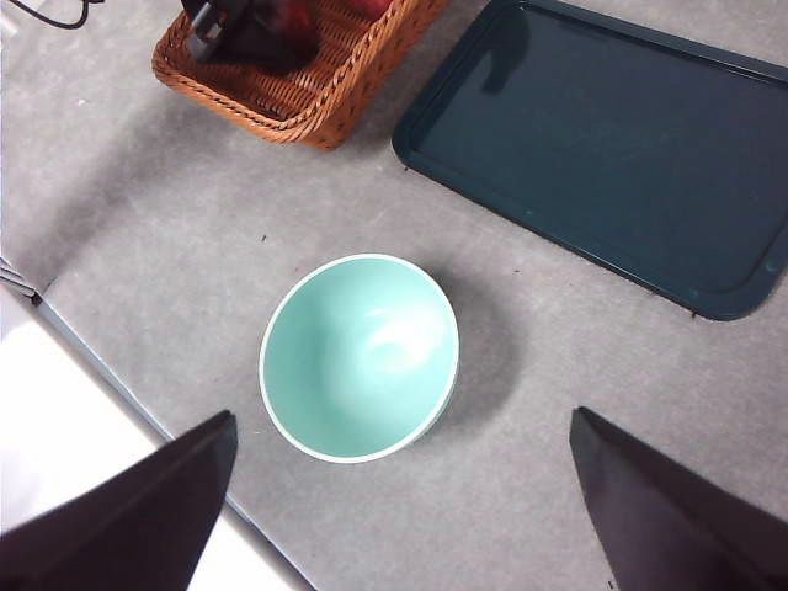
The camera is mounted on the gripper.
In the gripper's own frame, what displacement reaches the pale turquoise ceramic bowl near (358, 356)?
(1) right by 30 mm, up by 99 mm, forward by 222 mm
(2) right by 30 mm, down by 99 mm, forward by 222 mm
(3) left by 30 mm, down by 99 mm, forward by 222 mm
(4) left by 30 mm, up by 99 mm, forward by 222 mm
(3)
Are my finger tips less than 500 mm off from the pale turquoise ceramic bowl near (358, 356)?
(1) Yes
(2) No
(1)
